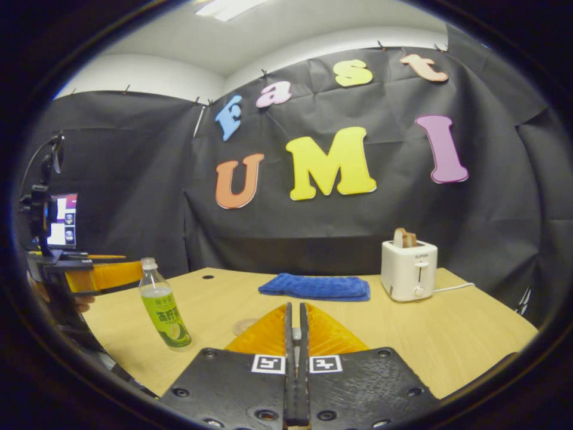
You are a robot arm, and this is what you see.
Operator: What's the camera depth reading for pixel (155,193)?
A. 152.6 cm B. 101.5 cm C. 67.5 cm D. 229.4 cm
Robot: B.
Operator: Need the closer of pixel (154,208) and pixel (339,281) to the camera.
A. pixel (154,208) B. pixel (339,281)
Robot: B.
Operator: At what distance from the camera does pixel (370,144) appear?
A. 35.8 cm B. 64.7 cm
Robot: B.
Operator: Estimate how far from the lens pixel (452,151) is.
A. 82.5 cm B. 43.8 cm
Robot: B.
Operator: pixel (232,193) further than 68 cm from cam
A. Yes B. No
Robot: A.
